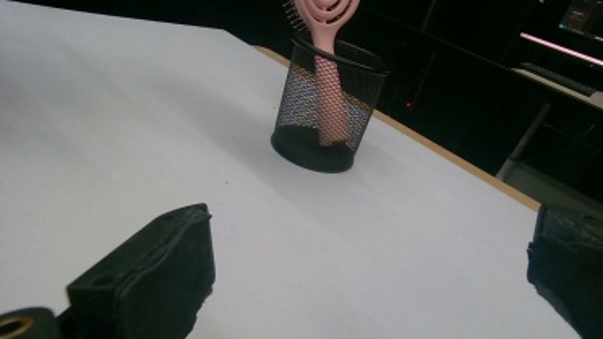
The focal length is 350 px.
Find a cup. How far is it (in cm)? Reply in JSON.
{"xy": [333, 85], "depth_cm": 27.6}
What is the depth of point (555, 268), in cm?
7.9
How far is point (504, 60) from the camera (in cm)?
144.3
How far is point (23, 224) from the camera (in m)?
0.172
